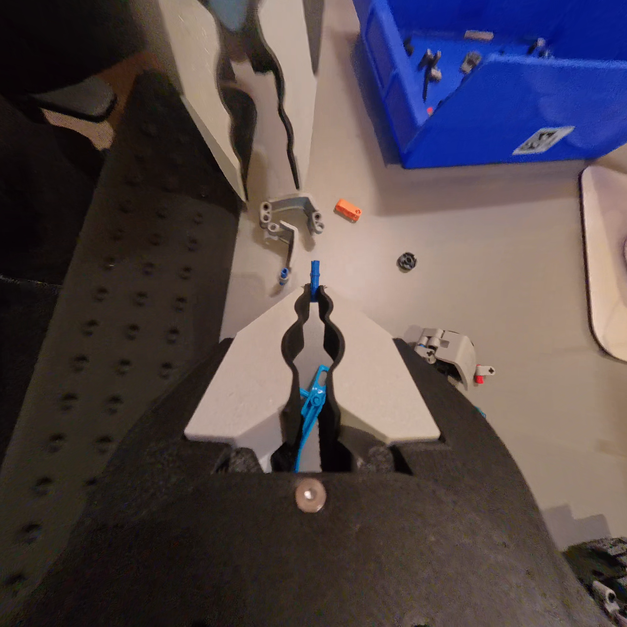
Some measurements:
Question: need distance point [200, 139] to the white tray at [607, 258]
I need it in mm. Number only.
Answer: 406

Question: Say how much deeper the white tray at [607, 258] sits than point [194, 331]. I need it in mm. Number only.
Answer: 100

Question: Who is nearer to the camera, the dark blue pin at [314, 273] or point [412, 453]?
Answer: point [412, 453]

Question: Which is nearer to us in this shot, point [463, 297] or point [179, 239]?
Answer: point [179, 239]

